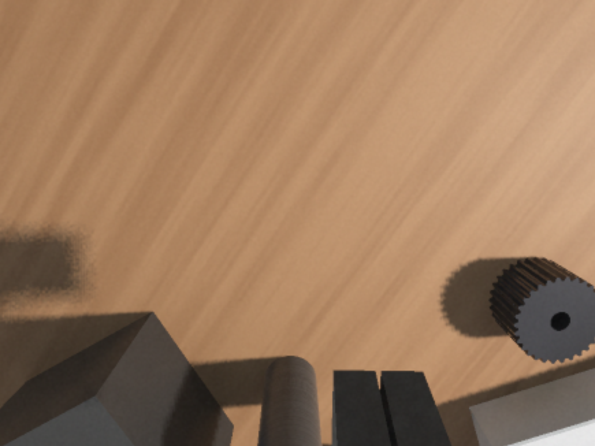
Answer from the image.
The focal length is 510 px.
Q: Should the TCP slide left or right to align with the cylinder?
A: Left.
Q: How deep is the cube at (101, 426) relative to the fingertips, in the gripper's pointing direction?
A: ~1.6 in.
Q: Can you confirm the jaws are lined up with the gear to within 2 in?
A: No.
